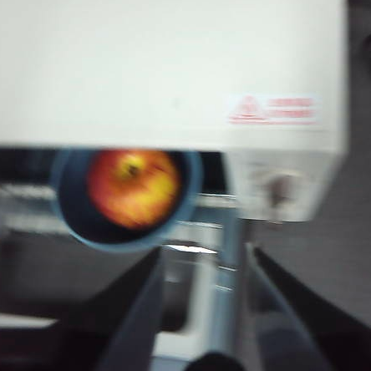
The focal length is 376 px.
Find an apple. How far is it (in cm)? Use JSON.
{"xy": [134, 187], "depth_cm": 28.8}
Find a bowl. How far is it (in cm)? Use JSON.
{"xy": [67, 203], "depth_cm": 30.3}
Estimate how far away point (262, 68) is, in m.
0.236
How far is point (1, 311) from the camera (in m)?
0.411
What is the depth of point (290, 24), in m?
0.242
